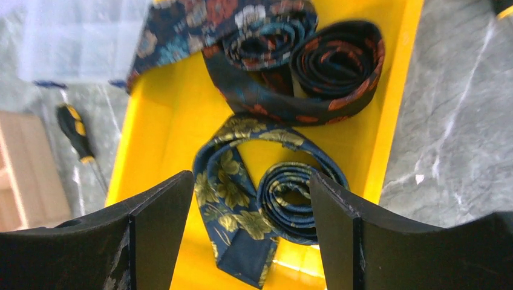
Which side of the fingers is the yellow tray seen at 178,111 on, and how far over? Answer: Approximately 9.3 cm left.
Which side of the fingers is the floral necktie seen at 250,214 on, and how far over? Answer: Approximately 0.6 cm left.
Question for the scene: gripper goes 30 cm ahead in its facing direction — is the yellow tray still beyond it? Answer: No
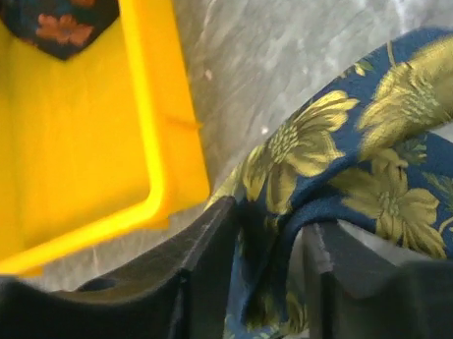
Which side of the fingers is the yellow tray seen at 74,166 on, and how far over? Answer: Approximately 18.0 cm left.
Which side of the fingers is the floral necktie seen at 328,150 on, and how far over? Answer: Approximately 1.8 cm right.
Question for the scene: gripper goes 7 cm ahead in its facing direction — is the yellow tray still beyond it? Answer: Yes
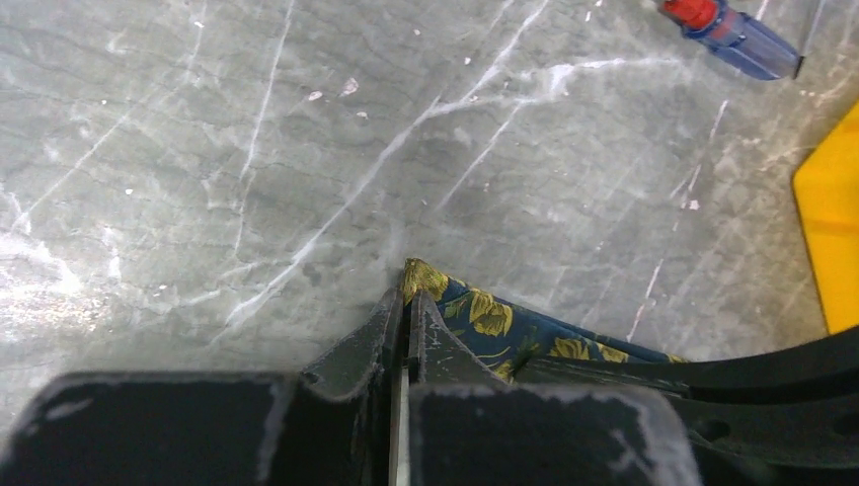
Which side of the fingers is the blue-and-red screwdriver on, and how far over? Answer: Approximately 16.2 cm right.
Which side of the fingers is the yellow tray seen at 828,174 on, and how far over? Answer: Approximately 25.5 cm right.
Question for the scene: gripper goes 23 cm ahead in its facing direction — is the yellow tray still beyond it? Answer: No
